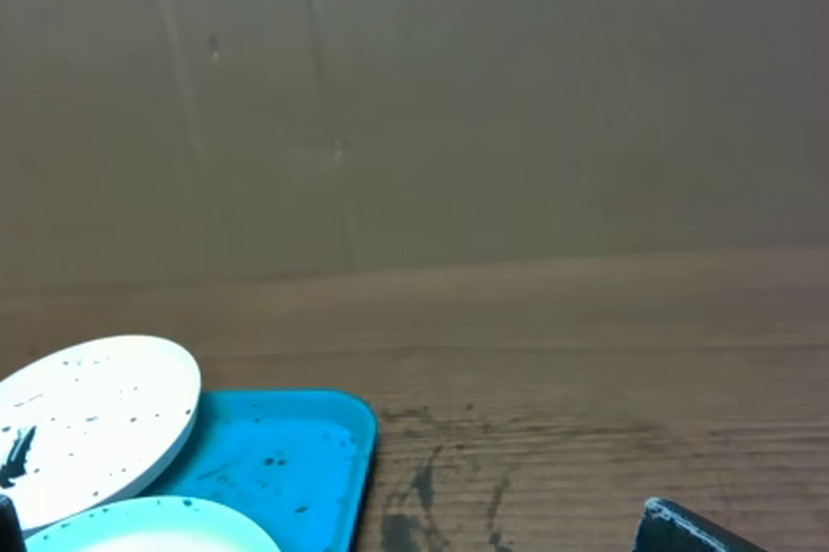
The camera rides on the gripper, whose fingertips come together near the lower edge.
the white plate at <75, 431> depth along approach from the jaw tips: 29.2 centimeters
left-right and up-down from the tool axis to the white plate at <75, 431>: left by 17.5 centimeters, then down by 19.7 centimeters
